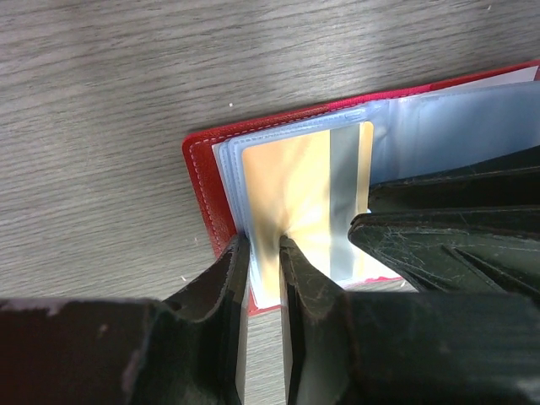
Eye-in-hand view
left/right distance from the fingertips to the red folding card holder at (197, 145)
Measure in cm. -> 2.4 cm to the left, more or less.
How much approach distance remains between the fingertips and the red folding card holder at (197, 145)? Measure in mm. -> About 17 mm along the axis.
